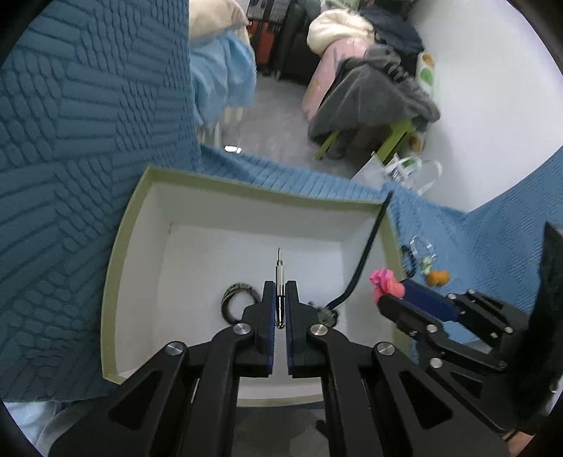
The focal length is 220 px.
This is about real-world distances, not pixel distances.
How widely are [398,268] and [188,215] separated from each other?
230mm

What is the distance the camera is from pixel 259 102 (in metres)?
1.10

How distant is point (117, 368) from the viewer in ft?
0.32

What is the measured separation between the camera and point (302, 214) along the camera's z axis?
22.0 cm

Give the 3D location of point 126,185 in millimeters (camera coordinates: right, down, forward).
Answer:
(-127, -39, 145)

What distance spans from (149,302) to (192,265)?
0.07 metres

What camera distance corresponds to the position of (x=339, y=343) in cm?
6.9

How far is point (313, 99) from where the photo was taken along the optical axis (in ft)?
3.29

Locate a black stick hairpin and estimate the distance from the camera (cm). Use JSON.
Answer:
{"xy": [362, 263], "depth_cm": 22.0}

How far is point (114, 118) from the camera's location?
0.11 m

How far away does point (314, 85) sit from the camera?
3.177 feet

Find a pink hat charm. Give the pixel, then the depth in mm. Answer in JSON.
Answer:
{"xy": [385, 283], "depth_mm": 148}

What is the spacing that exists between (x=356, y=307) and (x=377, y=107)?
67.0 centimetres

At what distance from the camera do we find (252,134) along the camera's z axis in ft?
3.17

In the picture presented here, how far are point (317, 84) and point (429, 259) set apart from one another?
1.03 m

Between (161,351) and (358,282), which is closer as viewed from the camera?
(161,351)

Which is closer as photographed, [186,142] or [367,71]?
[186,142]

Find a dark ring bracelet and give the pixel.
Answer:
(237, 298)

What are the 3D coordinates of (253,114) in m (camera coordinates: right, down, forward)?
(-0.136, -0.637, 1.039)

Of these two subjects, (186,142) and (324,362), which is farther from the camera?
(186,142)
